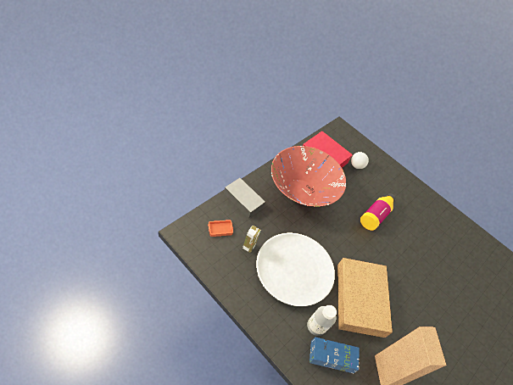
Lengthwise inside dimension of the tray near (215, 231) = 2.4 inches
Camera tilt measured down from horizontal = 52 deg
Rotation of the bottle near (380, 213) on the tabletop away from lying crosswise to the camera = 48 deg
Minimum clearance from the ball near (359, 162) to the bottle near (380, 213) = 4.9 inches
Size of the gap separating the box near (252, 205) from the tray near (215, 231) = 2.1 inches
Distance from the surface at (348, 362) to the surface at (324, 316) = 5.0 inches
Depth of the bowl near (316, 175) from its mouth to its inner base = 3.4 inches
